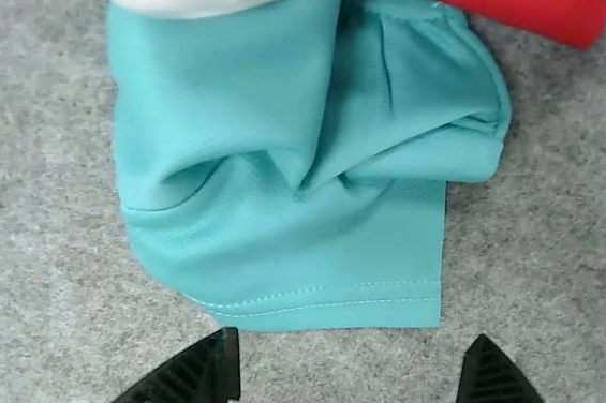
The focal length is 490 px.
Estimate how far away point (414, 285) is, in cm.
17.5
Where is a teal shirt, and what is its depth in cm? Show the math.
Location: (294, 183)
Edges: (116, 165), (498, 165)
Span in the image = 498 - 116 = 382 px
Actual span ≈ 10.8 cm
Distance from the camera = focal length · actual span / span in the image = 490 · 10.8 / 382 = 13.9 cm
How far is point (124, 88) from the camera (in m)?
0.12
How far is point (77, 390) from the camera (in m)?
0.20
